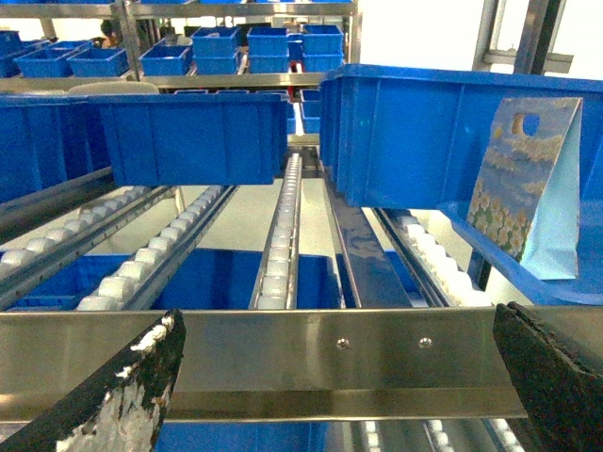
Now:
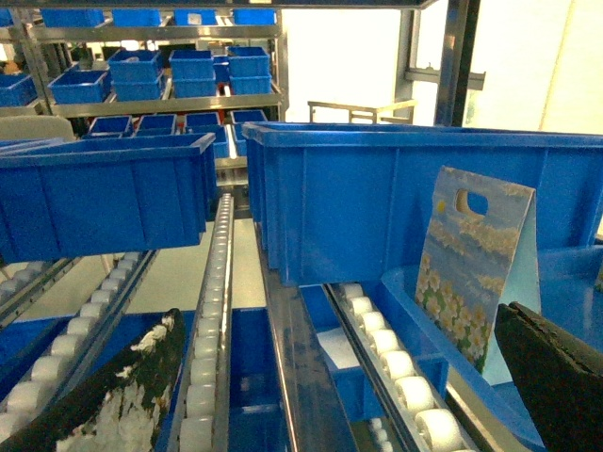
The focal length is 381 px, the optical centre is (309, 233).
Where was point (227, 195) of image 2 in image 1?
[296, 155]
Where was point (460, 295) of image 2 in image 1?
[506, 206]
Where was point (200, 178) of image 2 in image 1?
[277, 126]
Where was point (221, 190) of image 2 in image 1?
[291, 150]
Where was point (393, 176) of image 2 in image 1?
[456, 113]
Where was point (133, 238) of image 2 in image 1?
[217, 173]
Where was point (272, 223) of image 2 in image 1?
[344, 150]
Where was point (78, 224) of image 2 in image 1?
[174, 157]
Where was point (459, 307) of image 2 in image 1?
[504, 217]
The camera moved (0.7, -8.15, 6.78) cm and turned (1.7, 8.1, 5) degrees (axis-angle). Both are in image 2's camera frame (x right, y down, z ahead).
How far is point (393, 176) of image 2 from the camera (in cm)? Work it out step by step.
Same point in image 1: (456, 113)
Lens distortion: small
Corrected for the turn = (456, 113) rotated by (-1.7, -8.1, -5) degrees = (386, 120)
Shift in y = 120 - 176 = -56 px
Pixels from centre = 120 - 233 = -113 px
Depth = (focal length * move down - pixels from centre * move ahead) / shift = (381 * (-8.15) - (-113) * 6.78) / (-56) = (-3105.15 - (-766.14)) / (-56) = -2339.01 / (-56) = 41.8 cm
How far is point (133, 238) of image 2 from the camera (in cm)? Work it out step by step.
Same point in image 1: (217, 173)
Lens distortion: small
Corrected for the turn = (217, 173) rotated by (-1.7, -8.1, -5) degrees = (153, 193)
Shift in y = 193 - 238 = -45 px
Pixels from centre = 193 - 233 = -40 px
Depth = (focal length * move down - pixels from centre * move ahead) / shift = (381 * (-8.15) - (-40) * 6.78) / (-45) = (-3105.15 - (-271.2)) / (-45) = -2833.95 / (-45) = 63.0 cm
